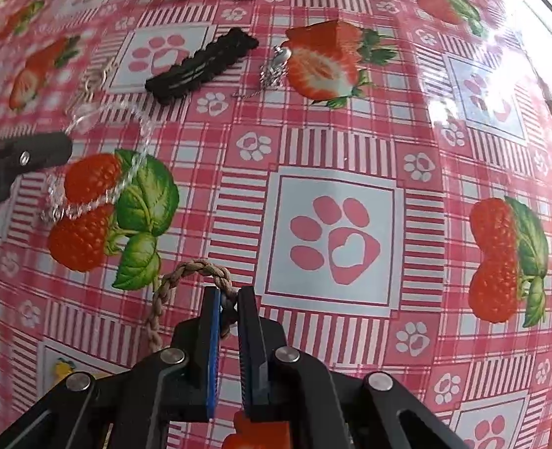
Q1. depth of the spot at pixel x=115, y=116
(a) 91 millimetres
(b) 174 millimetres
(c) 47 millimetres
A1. b

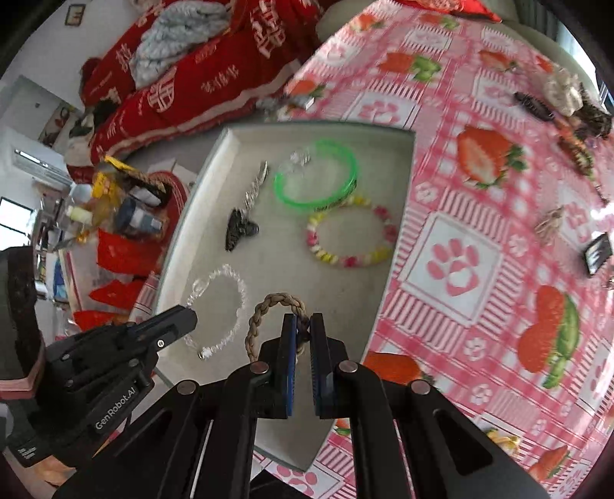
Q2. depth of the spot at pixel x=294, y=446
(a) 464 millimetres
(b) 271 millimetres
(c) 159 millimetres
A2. c

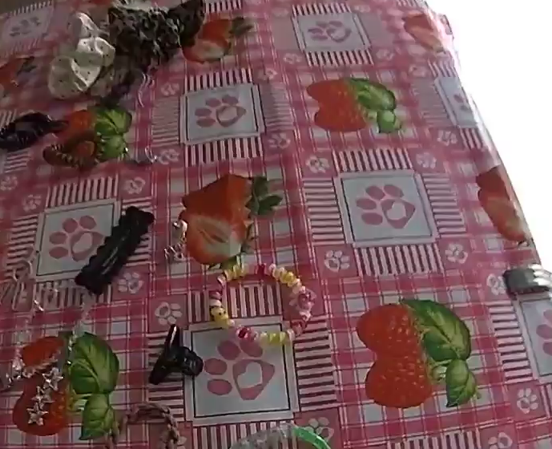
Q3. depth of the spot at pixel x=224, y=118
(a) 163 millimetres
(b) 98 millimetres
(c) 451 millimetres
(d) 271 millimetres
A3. c

